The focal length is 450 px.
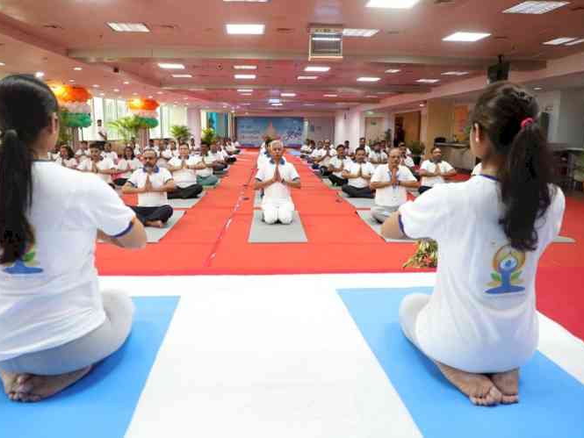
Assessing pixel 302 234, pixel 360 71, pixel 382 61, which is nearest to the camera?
pixel 302 234

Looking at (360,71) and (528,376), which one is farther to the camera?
(360,71)

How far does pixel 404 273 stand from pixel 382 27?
5984 mm

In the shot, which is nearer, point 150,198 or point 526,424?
point 526,424

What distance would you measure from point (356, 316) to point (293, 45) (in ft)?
27.3

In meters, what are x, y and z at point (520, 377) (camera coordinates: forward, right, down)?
(2.36, 1.17, 0.81)

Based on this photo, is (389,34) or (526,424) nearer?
(526,424)

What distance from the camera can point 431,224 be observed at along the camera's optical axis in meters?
2.03

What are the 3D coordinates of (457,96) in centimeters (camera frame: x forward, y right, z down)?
(1757, 630, -466)

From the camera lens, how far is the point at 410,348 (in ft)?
8.66

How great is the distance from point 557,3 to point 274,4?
421 centimetres

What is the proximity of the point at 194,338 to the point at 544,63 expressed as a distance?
12090 mm

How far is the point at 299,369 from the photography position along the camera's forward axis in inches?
95.8

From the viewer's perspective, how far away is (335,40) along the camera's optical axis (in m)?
8.25

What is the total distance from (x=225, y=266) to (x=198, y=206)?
12.8 feet

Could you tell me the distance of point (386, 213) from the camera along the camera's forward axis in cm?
688

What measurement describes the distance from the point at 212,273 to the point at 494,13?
652 centimetres

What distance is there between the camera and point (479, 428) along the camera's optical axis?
6.42 feet

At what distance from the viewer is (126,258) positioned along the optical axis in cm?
498

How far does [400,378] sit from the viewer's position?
233cm

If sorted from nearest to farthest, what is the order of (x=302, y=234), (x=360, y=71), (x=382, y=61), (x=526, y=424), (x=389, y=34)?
(x=526, y=424) < (x=302, y=234) < (x=389, y=34) < (x=382, y=61) < (x=360, y=71)

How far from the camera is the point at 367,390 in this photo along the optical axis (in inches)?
88.1

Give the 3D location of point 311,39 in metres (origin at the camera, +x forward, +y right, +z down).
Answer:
(8.23, 0.35, -3.25)
